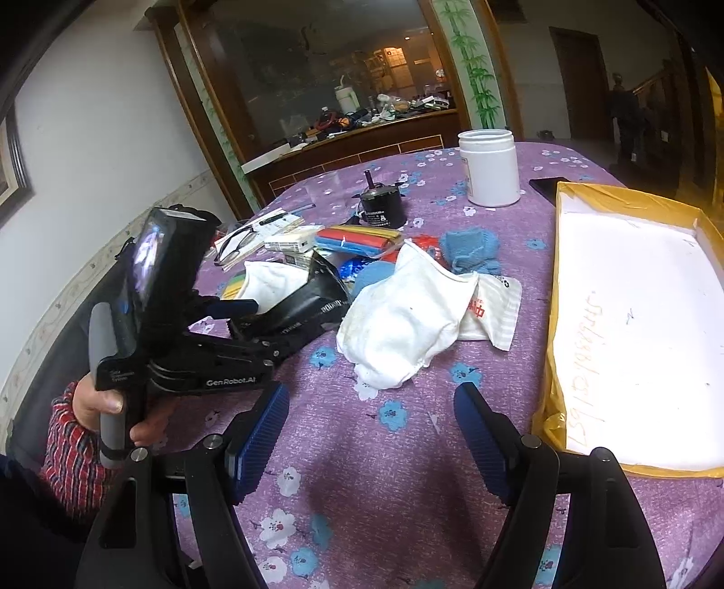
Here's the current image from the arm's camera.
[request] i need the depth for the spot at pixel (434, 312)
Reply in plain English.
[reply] The distance from the camera to the spot at pixel (434, 312) is 17.2 centimetres.
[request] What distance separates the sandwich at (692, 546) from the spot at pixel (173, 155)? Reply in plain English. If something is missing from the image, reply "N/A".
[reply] N/A
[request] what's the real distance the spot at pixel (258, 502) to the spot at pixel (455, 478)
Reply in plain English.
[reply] The spot at pixel (258, 502) and the spot at pixel (455, 478) sit about 13.0 centimetres from each other.
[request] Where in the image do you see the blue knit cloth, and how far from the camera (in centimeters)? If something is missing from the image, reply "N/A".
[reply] (471, 249), 21.9 centimetres
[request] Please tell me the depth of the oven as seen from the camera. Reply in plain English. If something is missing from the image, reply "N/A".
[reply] N/A
